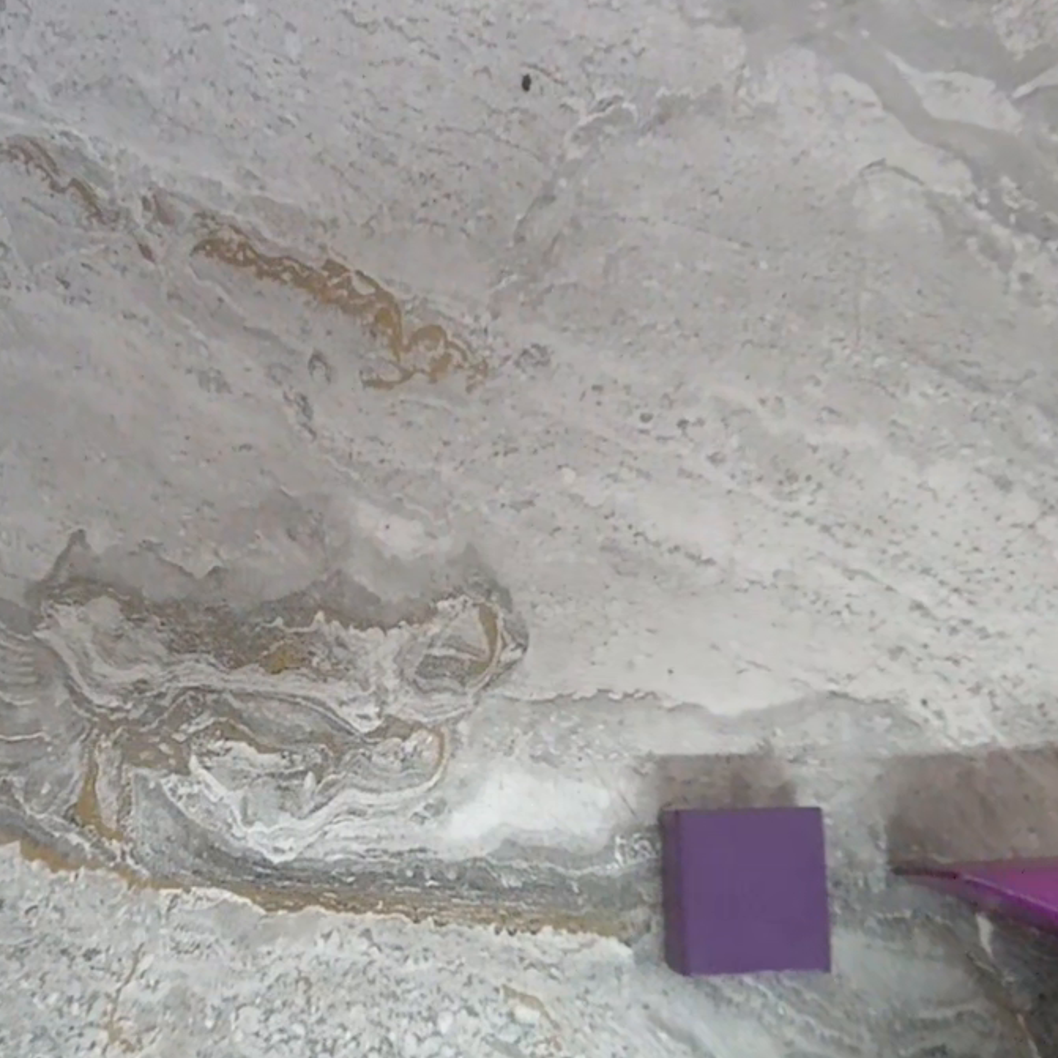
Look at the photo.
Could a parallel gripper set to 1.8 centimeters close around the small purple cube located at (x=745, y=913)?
Nope.
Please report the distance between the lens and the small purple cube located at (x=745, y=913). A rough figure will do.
0.20 meters.
